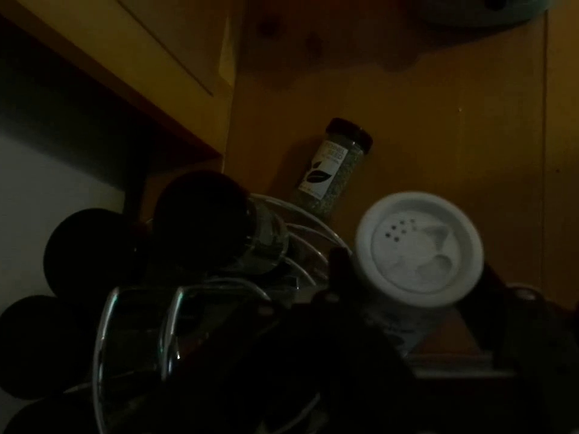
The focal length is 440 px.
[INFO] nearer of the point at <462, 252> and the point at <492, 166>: the point at <462, 252>
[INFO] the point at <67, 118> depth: 40.2 centimeters
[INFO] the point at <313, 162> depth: 39.8 centimeters
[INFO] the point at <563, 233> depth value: 38.0 centimeters
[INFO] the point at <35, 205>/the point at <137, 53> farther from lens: the point at <35, 205>
